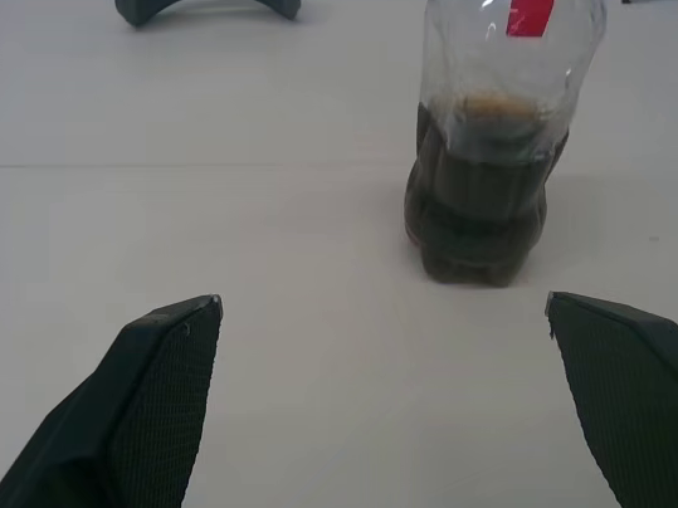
> camera to the dark drink located at [479, 201] distance pls
Answer in a sentence.
I'd estimate 7.6 in.
> Guess how far pixel [644, 454] is from the lens. Answer in a sentence.
Pixel [644, 454] sits about 2.7 in away.
> Pixel [535, 165] or pixel [637, 419], farther from camera? Answer in a sentence.
That's pixel [535, 165].
> In this picture, how far from the camera is pixel [478, 172]? Answer in a sentence.
The depth is 7.3 in.
> Pixel [455, 160] — depth? Answer in a sentence.
The camera is 7.4 in from pixel [455, 160].
> I need the actual distance from pixel [425, 180] to the dark drink located at [479, 201], not the on-screen one. Tell me briefly.
Just about 1.0 in.
